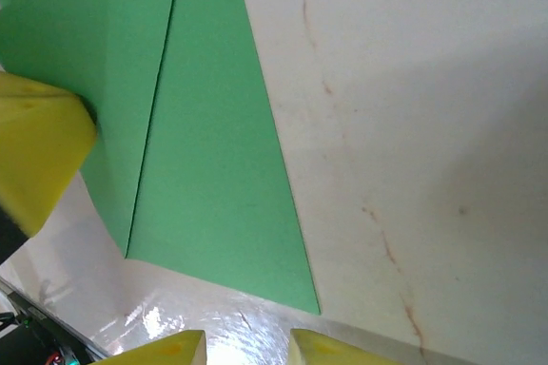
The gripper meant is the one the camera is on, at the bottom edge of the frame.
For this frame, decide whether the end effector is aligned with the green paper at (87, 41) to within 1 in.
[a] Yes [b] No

[b]

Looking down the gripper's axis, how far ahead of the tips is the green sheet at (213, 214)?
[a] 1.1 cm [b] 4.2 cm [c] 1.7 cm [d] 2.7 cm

[d]

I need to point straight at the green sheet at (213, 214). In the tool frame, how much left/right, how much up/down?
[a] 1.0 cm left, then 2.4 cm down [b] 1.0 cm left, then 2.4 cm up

[b]

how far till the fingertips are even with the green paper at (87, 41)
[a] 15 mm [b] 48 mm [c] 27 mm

[b]

